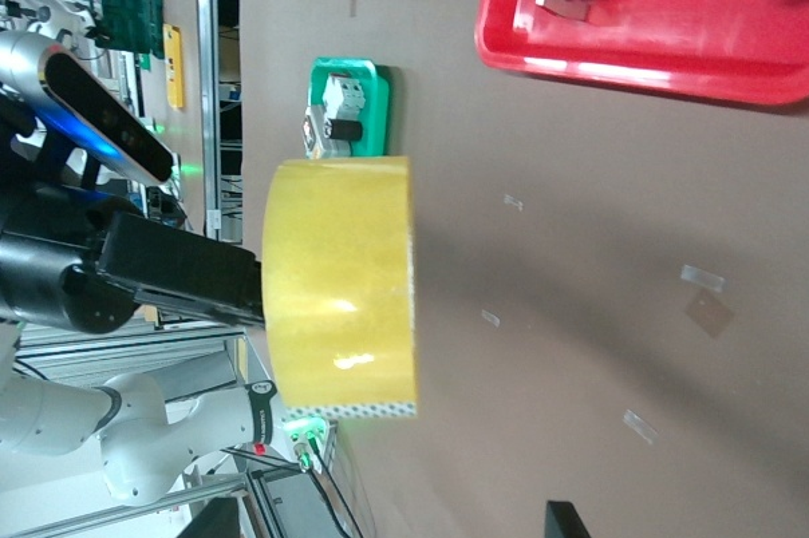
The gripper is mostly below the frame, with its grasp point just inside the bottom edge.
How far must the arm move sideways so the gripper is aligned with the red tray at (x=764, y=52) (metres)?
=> Right by 0.213 m.
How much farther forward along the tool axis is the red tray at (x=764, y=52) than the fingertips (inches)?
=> 6.6 in.
